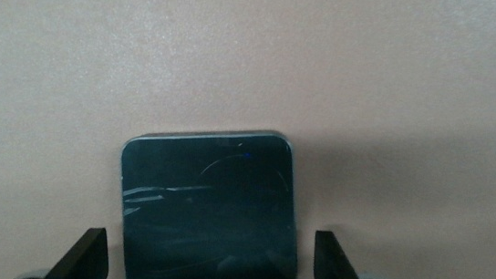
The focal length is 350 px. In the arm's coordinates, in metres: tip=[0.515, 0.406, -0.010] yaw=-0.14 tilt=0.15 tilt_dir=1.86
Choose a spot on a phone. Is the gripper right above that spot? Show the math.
Phone: pixel (209, 229)
Where the gripper would land: (214, 239)
Gap right in the image ≈ 0.001 m
Gap up in the image ≈ 0.010 m
Image right, in the arm's axes = (cos(yaw), sin(yaw)) = (cos(-0.14), sin(-0.14)) = (0.990, -0.140)
Image up, in the arm's axes = (-sin(yaw), cos(yaw)) = (0.140, 0.990)
Move = gap right * image right + gap up * image up = 0.001 * (0.990, -0.140) + 0.010 * (0.140, 0.990) = (0.002, 0.010) m
Target = tip + move = (0.515, 0.406) + (0.002, 0.010) = (0.517, 0.416) m
Distance to move = sqrt(0.002^2 + 0.010^2) = 0.010 m
Lined up (within 0.02 m)? 0.010 < 0.02, so yes
